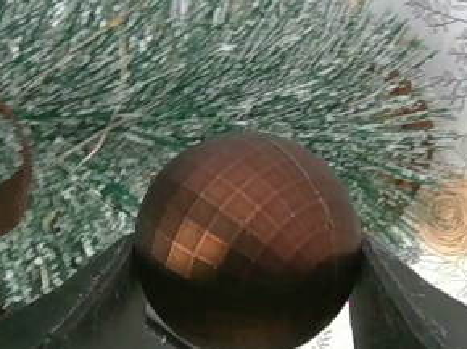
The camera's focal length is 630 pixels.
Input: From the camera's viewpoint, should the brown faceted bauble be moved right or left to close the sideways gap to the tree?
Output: left
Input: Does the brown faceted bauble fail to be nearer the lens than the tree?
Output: no
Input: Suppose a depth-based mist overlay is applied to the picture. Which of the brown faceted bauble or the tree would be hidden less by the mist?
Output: the brown faceted bauble
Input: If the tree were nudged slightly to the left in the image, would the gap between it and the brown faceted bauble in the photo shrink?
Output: no
